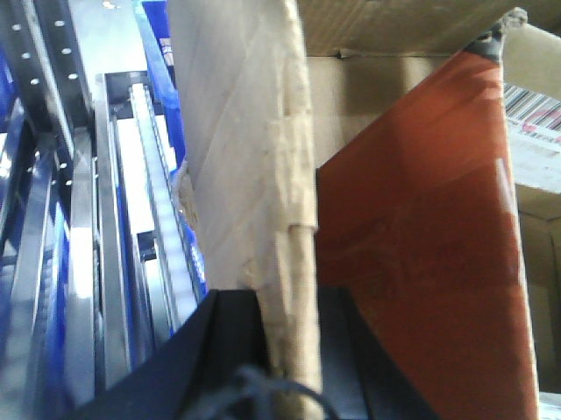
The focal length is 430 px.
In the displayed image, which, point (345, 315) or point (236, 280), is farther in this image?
point (236, 280)

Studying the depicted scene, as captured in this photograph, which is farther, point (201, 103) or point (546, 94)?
point (546, 94)

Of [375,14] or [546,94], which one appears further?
[375,14]

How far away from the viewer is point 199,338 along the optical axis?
0.083 meters

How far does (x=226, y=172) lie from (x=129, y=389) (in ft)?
0.233

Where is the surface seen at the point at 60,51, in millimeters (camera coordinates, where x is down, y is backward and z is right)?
(-224, -699, -335)

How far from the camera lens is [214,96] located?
0.449 feet

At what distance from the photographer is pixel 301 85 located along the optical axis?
0.081 metres

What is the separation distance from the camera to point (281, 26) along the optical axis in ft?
0.274

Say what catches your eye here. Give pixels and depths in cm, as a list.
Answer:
- open brown box (237, 131): 11.2 cm

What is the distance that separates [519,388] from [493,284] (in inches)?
1.28

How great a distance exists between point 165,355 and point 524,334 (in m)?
0.115

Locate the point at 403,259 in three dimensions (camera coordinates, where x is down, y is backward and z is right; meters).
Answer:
(0.030, -0.192, 0.059)

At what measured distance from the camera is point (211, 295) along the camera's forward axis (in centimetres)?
10.0

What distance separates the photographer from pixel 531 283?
0.348 meters

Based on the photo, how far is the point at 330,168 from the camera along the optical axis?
0.253 m

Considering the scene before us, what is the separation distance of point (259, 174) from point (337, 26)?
25.1cm

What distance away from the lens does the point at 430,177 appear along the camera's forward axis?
0.166 m
